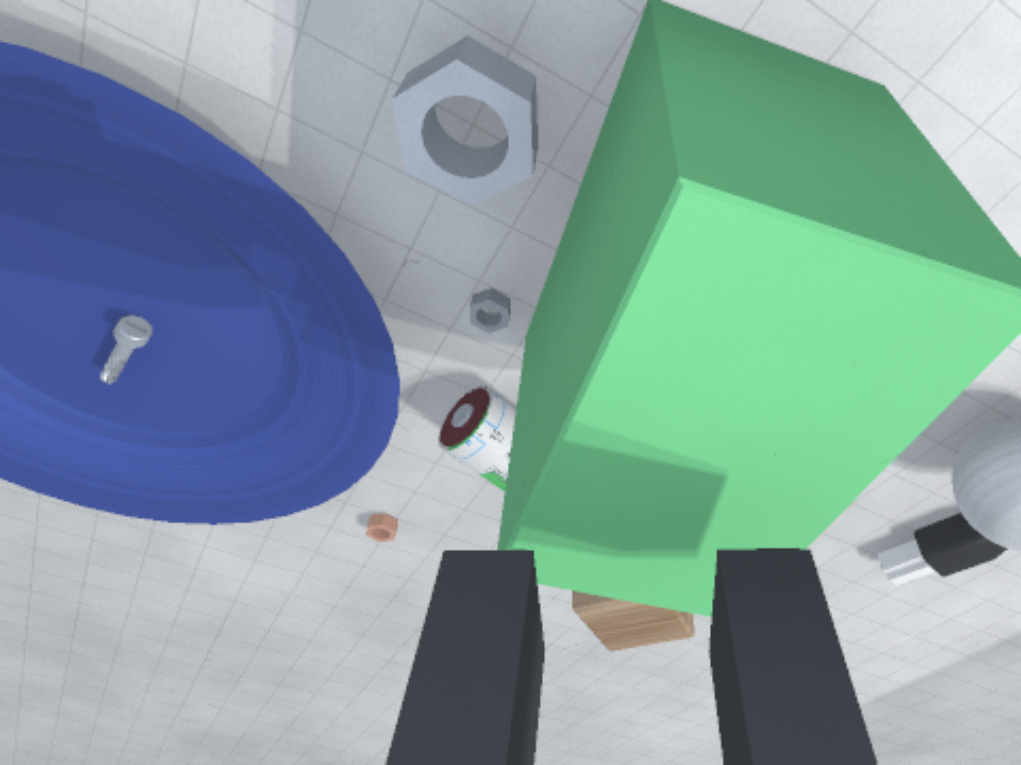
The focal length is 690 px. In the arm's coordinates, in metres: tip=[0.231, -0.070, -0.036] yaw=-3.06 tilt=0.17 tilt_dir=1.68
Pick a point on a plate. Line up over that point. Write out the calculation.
Plate: pixel (107, 239)
Where the gripper would land: (624, 527)
Gap right in the picture ≈ -0.119 m
Gap up in the picture ≈ 0.018 m
Picture right, in the arm's axes = (cos(yaw), sin(yaw)) = (cos(-3.06), sin(-3.06)) = (-0.997, -0.082)
Picture up, in the arm's axes = (-sin(yaw), cos(yaw)) = (0.082, -0.997)
Move = gap right * picture right + gap up * picture up = -0.119 * (-0.997, -0.082) + 0.018 * (0.082, -0.997) = (0.120, -0.008) m
Goal = tip + move = (0.231, -0.070) + (0.120, -0.008) = (0.351, -0.078) m
Length of the move = sqrt(0.120^2 + (-0.008)^2) = 0.120 m
Lined up before the move (within 0.02 m)? 0.120 >= 0.02, so no
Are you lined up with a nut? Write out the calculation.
Nut: pixel (490, 319)
Where the gripper would land: (624, 527)
Gap right in the picture ≈ -0.033 m
Gap up in the picture ≈ -0.009 m (as if seen from straight overhead; perspective puts the point's pixel above the landing spot)
Picture right, in the arm's axes = (cos(yaw), sin(yaw)) = (cos(-3.06), sin(-3.06)) = (-0.997, -0.082)
Picture up, in the arm's axes = (-sin(yaw), cos(yaw)) = (0.082, -0.997)
Move = gap right * picture right + gap up * picture up = -0.033 * (-0.997, -0.082) + (-0.009) * (0.082, -0.997) = (0.032, 0.012) m
Goal = tip + move = (0.231, -0.070) + (0.032, 0.012) = (0.263, -0.058) m
Length of the move = sqrt(0.032^2 + 0.012^2) = 0.034 m
Lined up (within 0.02 m)? 0.034 >= 0.02, so no
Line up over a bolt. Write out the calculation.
Bolt: pixel (128, 338)
Where the gripper would land: (624, 527)
Gap right in the picture ≈ -0.122 m
Gap up in the picture ≈ -0.006 m (as if seen from straight overhead; perspective puts the point's pixel above the landing spot)
Picture right, in the arm's axes = (cos(yaw), sin(yaw)) = (cos(-3.06), sin(-3.06)) = (-0.997, -0.082)
Picture up, in the arm's axes = (-sin(yaw), cos(yaw)) = (0.082, -0.997)
Move = gap right * picture right + gap up * picture up = -0.122 * (-0.997, -0.082) + (-0.006) * (0.082, -0.997) = (0.121, 0.016) m
Goal = tip + move = (0.231, -0.070) + (0.121, 0.016) = (0.352, -0.054) m
Length of the move = sqrt(0.121^2 + 0.016^2) = 0.122 m
Lined up before the move (within 0.02 m)? 0.122 >= 0.02, so no
